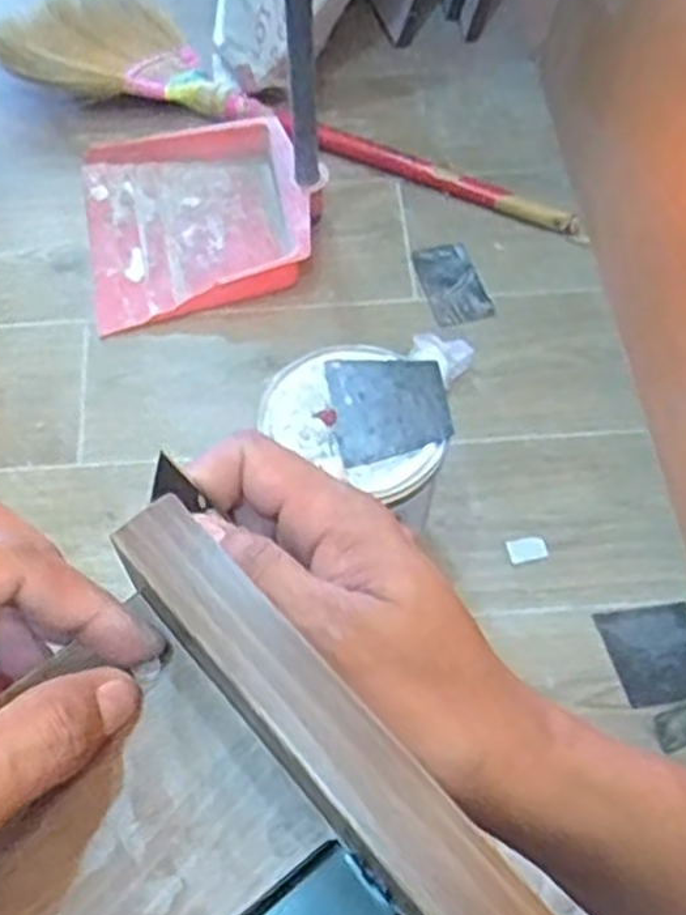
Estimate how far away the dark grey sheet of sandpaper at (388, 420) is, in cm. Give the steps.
Opposite edges: (333, 427), (453, 428)
Actual size ≈ 10.2 cm
Size in pixels = √((453 − 333)² + (428 − 427)²) = 120 px
Focal length ≈ 900 px
Distance = focal length × actual size ÷ size in pixels = 900 × 10.2 ÷ 120 = 76.5 cm
